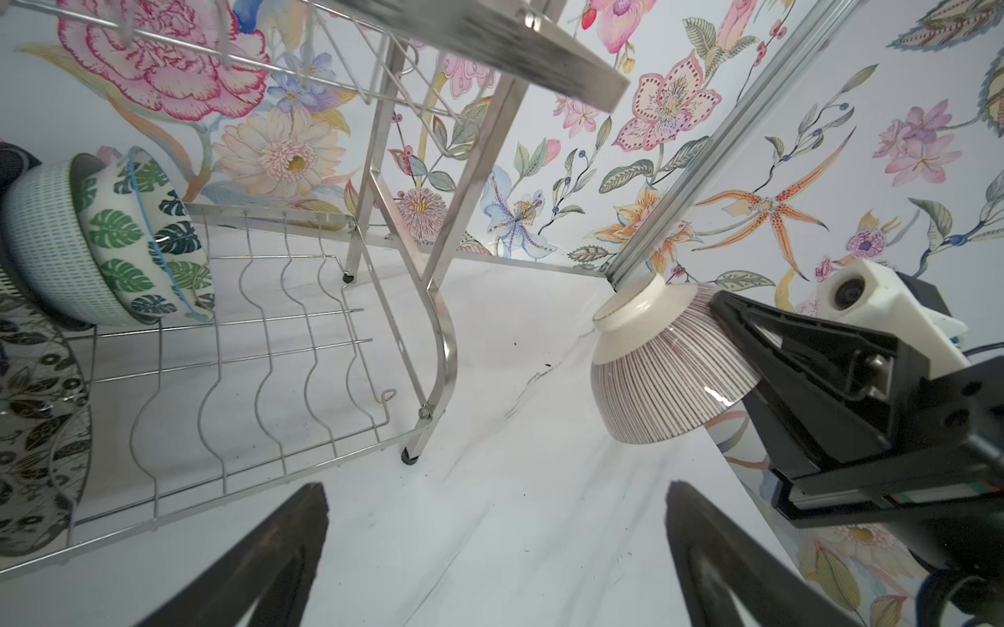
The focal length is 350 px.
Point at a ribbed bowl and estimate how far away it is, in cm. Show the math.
Pixel: (663, 374)
Opposite edges: (591, 386), (721, 329)
Size in the image = √((721 − 591)² + (386 − 329)²) = 142 px
Physical size ≈ 7.7 cm
Distance from the camera = focal length × physical size ÷ size in the image = 350 × 7.7 ÷ 142 = 19.0 cm
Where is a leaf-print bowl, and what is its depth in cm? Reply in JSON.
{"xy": [147, 239], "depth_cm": 21.7}
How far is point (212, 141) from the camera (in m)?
0.408
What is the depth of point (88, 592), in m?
0.211
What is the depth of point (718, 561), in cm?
7.4
